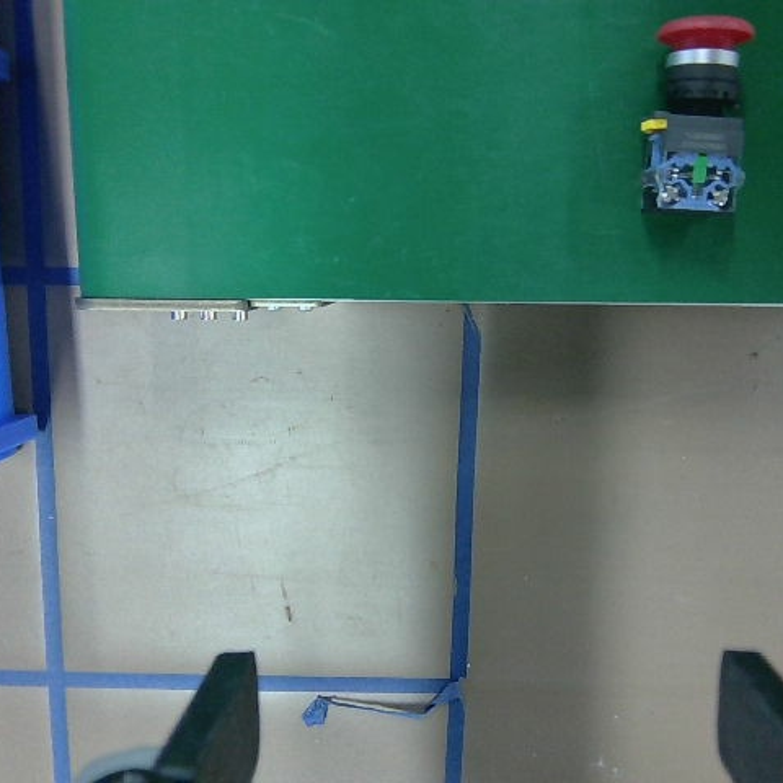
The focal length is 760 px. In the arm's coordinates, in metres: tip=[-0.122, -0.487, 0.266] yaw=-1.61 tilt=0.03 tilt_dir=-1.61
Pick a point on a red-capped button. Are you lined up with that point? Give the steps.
Red-capped button: pixel (690, 31)
Going straight down, the gripper lands at: (449, 441)
Gap right in the picture ~ 0.103 m
Gap up in the picture ~ 0.189 m
Picture right, in the arm's axes = (cos(yaw), sin(yaw)) = (cos(-1.61), sin(-1.61)) = (-0.039, -0.999)
Picture up, in the arm's axes = (-sin(yaw), cos(yaw)) = (0.999, -0.039)
Move = gap right * picture right + gap up * picture up = 0.103 * (-0.039, -0.999) + 0.189 * (0.999, -0.039) = (0.185, -0.110) m
Target = tip + move = (-0.122, -0.487) + (0.185, -0.110) = (0.063, -0.597) m
Distance to move = sqrt(0.185**2 + (-0.110)**2) = 0.215 m
Lined up (within 0.02 m)? 0.215 >= 0.02, so no
